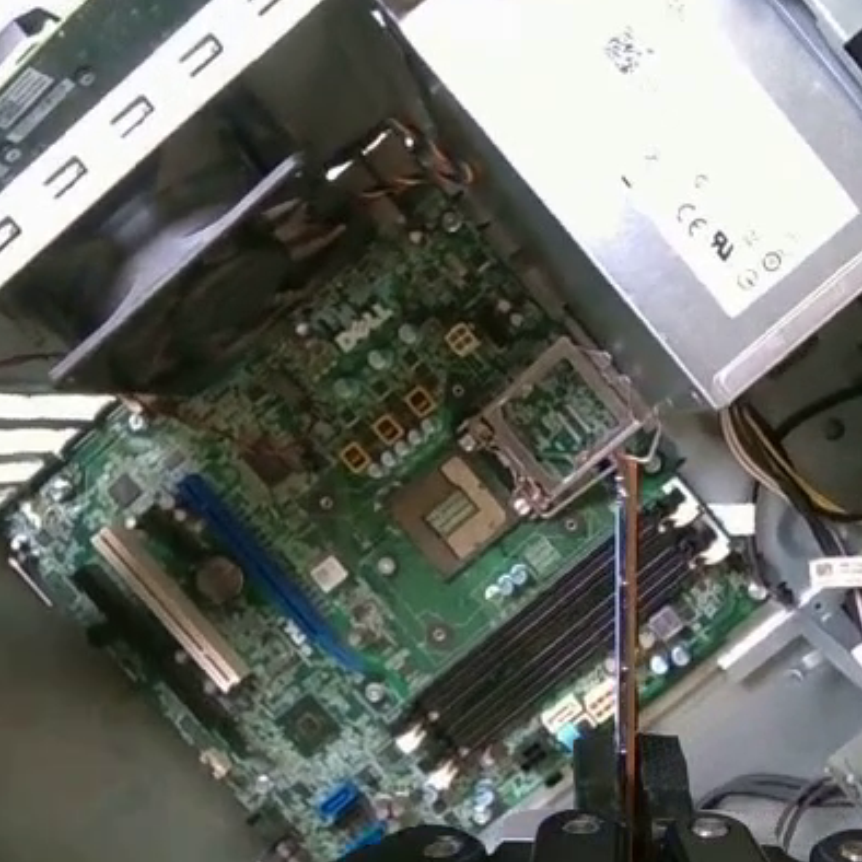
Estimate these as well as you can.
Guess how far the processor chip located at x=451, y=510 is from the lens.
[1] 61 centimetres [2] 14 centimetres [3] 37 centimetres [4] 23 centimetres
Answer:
[3] 37 centimetres
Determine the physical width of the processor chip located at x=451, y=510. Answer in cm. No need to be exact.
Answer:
4 centimetres
